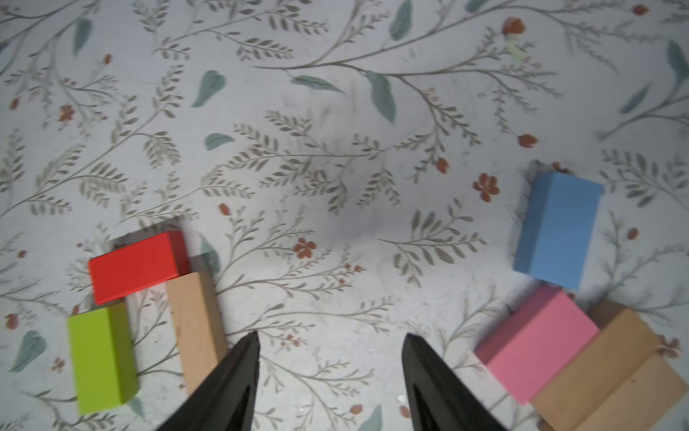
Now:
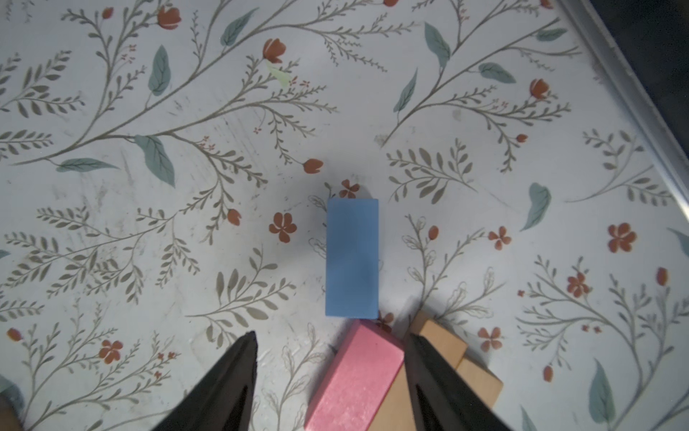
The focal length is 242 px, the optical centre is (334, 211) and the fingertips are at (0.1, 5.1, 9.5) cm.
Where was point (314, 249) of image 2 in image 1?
[511, 215]
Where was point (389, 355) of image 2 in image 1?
[583, 326]
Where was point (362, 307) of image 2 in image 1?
[567, 276]
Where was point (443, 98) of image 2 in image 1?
[672, 113]
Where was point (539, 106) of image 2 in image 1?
out of view
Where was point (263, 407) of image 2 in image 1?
[431, 339]
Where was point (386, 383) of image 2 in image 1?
[575, 349]
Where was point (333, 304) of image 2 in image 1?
[537, 266]
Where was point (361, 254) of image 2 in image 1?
[575, 229]
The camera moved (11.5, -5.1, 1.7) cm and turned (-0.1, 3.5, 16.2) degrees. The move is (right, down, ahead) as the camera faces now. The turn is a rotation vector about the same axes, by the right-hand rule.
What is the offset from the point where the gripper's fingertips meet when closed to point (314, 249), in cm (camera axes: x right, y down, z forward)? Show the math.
Match in image 1: (511, 215)
Lens distortion: small
With the camera's turn undone = (511, 215) rotated by (0.1, -3.5, -16.2) degrees = (484, 169)
Shift in x = 484 - 314 = 170 px
Pixels from centre = 484 - 334 = 150 px
Depth = (focal length * move right - pixels from centre * move ahead) / shift = (242 * 11.5 - 150 * 1.7) / 170 = (2783 - 255) / 170 = 2528 / 170 = 14.9 cm
Right of the camera = (x - centre x) * depth / focal length = (314 - 334) * 14.9 / 242 = -1.2 cm
Down from the camera = (y - centre y) * depth / focal length = (249 - 211) * 14.9 / 242 = 2.3 cm
From the fingertips = (right, down, depth) - fingertips = (-1.2, 2.3, 14.9) - (0.1, 5.1, 9.5) = (-1.3, -2.8, 5.4) cm
Between the fingers? no
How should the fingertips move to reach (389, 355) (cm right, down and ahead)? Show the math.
Match in image 1: (583, 326)
Lens distortion: small
With the camera's turn undone = (583, 326) rotated by (0.1, -3.5, -16.2) degrees = (574, 251)
Shift in x = 574 - 389 = 185 px
Pixels from centre = 574 - 334 = 240 px
Depth = (focal length * move right - pixels from centre * move ahead) / shift = (242 * 11.5 - 240 * 1.7) / 185 = (2783 - 408) / 185 = 2375 / 185 = 12.8 cm
Right of the camera ≈ 2.9 cm
Down from the camera ≈ 7.2 cm
From the fingertips = (right, down, depth) - fingertips = (2.9, 7.2, 12.8) - (0.1, 5.1, 9.5) = (2.8, 2.1, 3.3) cm
Between the fingers? no
